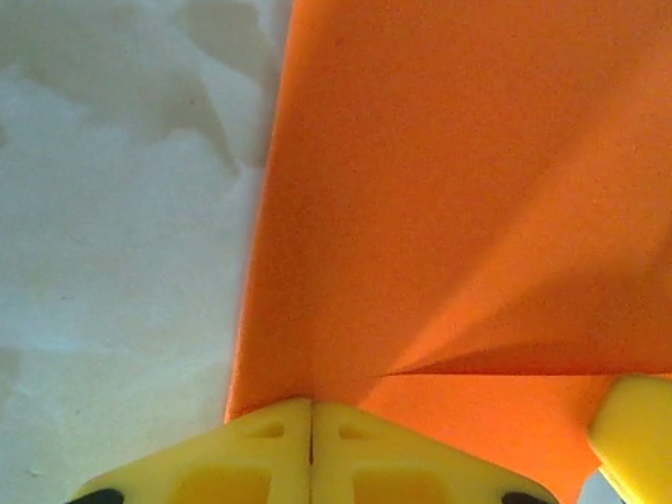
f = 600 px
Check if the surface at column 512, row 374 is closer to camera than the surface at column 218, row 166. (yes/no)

no

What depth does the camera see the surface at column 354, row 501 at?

The picture puts the surface at column 354, row 501 at a depth of 6.5 centimeters.

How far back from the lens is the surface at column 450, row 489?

Looking through the camera, the surface at column 450, row 489 is about 6.8 centimeters away.

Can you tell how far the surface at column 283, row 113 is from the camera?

The camera depth at the surface at column 283, row 113 is 7.5 centimeters.

